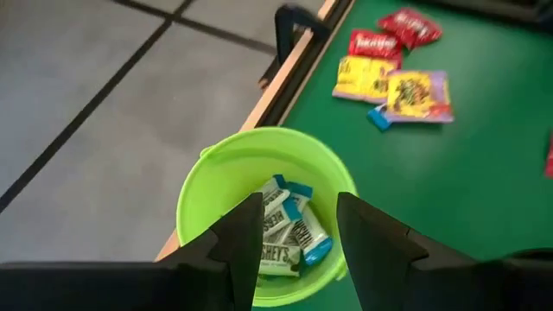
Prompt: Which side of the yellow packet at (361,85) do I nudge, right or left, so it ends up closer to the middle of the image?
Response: right

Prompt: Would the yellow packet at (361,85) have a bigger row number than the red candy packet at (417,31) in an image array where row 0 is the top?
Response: yes

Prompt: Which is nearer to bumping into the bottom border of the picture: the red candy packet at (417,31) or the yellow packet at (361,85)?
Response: the yellow packet

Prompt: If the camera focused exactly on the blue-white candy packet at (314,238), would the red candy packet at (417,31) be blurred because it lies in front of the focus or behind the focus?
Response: behind the focus

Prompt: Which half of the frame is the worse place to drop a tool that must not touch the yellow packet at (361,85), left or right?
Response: right

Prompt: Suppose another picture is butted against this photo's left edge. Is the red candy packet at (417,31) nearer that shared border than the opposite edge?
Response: no

